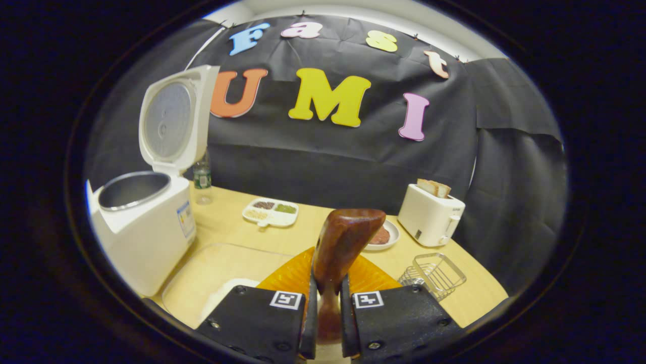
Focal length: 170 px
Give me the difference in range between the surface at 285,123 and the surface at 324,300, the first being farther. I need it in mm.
I'd say 603 mm.
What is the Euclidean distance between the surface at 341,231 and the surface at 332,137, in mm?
Roughly 728 mm.
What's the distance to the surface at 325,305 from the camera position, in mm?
It's about 84 mm away.
